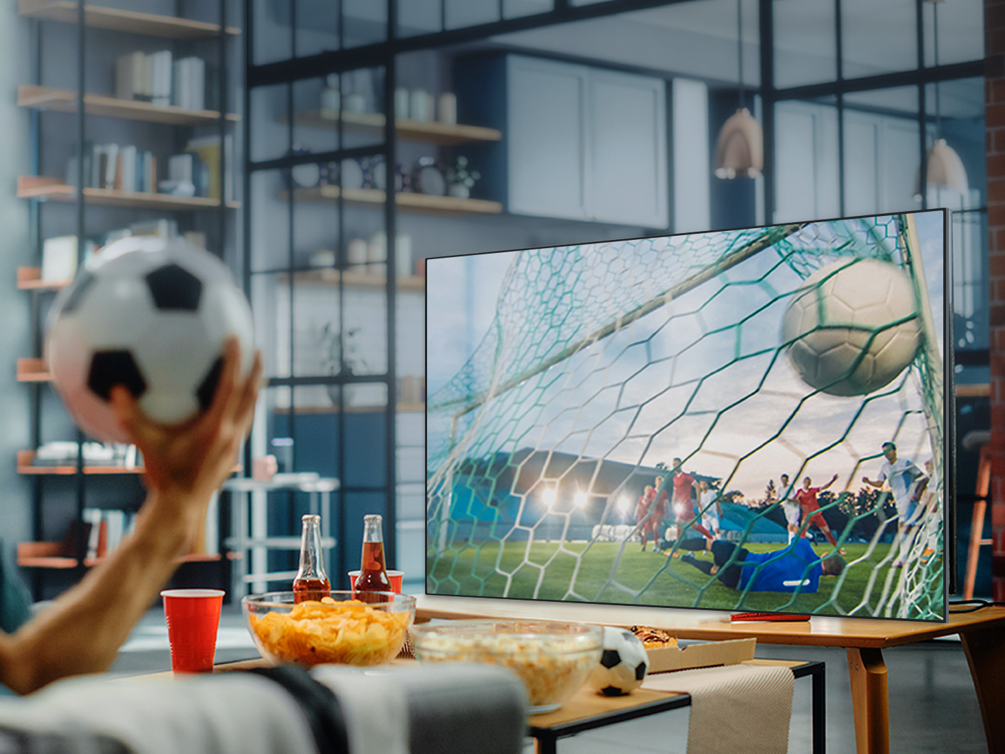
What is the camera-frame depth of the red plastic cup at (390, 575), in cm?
234.7
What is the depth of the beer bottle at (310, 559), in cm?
201.4
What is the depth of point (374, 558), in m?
2.10
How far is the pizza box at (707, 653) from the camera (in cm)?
198.2
